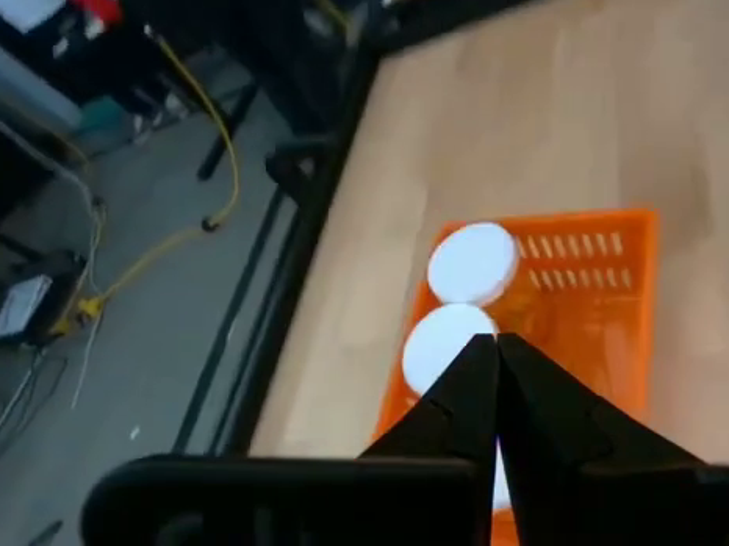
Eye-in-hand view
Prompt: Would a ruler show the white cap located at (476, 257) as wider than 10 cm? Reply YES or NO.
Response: NO

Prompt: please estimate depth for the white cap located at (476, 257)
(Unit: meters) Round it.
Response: 0.24 m

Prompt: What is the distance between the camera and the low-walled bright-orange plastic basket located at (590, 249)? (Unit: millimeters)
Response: 248 mm

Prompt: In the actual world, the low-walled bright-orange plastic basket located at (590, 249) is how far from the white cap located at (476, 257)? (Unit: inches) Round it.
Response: 2 in

